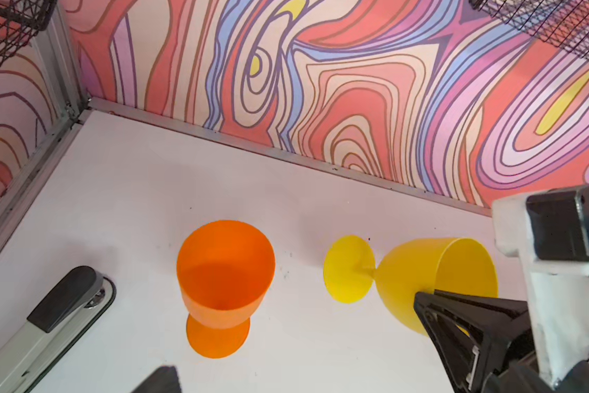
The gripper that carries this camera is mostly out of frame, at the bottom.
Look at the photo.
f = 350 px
Straight-line distance, gripper fingertips to the stapler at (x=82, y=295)? Use a full sentence.
Answer:
Measured from the fingertips, the stapler is 373 millimetres away.
